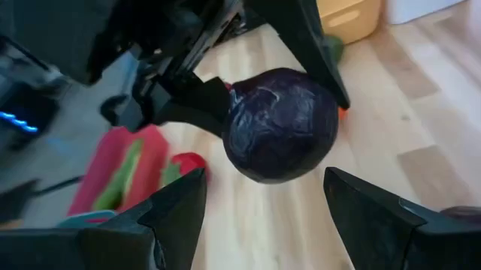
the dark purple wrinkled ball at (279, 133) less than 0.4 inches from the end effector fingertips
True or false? false
